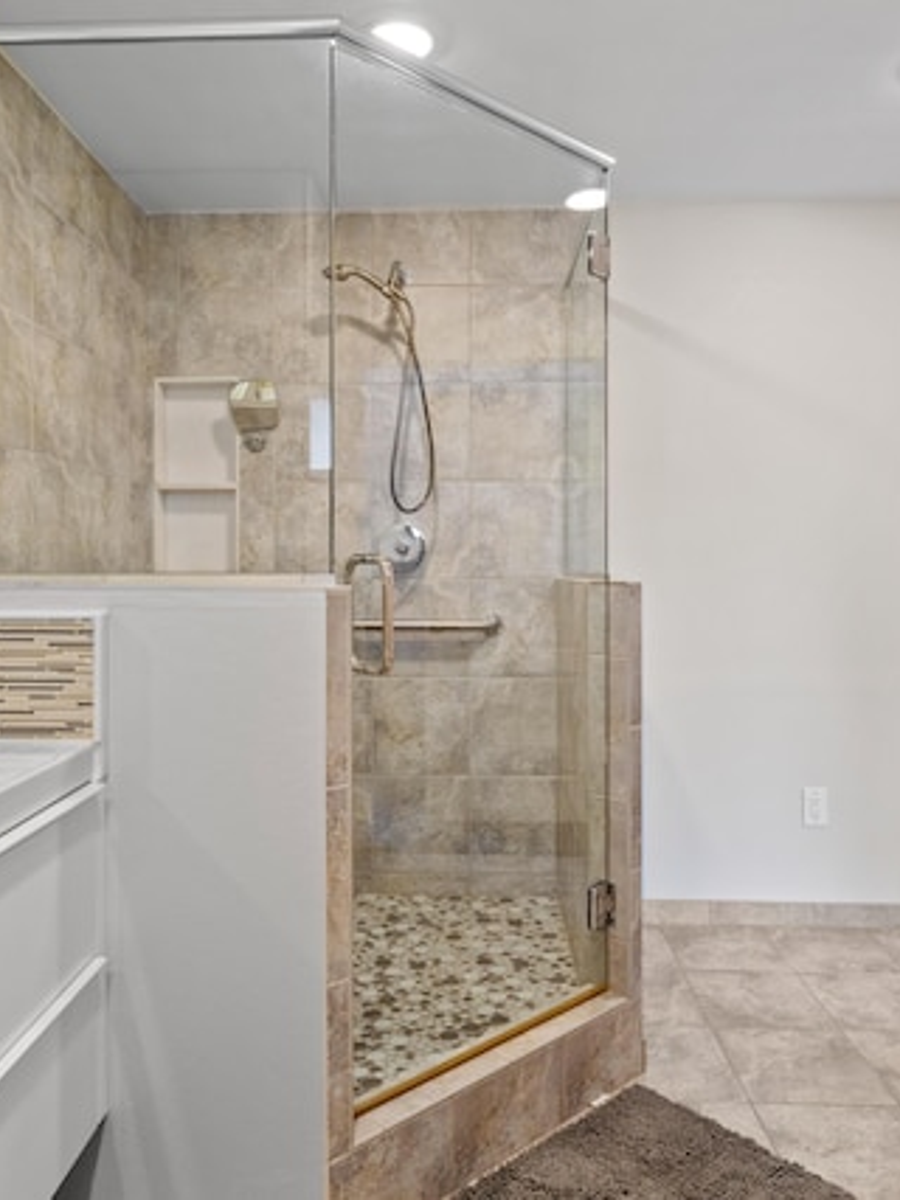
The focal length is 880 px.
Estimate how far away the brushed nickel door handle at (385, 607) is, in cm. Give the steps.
Edge pixels: (365, 553), (377, 675)
Physical span ≈ 27.9 cm
Apparent span = √((377 - 365)² + (675 - 553)²) = 123 px
Depth = focal length × physical span / apparent span = 880 × 27.9 / 123 = 199.6 cm
